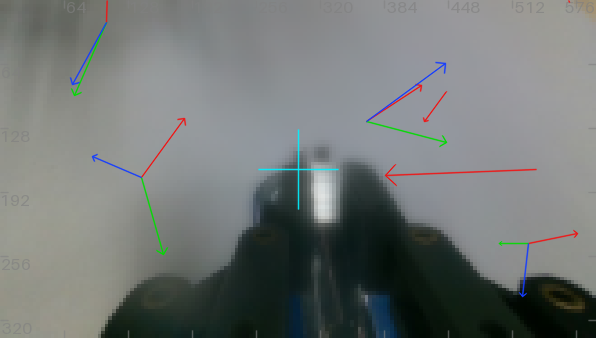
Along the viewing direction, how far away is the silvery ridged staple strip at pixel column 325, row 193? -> about 94 mm
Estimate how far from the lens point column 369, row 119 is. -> about 182 mm
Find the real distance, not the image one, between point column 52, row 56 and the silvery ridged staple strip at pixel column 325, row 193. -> about 235 mm
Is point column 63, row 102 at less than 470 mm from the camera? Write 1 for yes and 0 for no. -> 1
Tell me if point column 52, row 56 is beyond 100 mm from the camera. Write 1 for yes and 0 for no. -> 1
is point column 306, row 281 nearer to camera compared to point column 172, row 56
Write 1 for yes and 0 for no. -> 1
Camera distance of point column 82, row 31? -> about 228 mm
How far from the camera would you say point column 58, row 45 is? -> about 221 mm
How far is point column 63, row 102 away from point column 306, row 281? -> about 204 mm
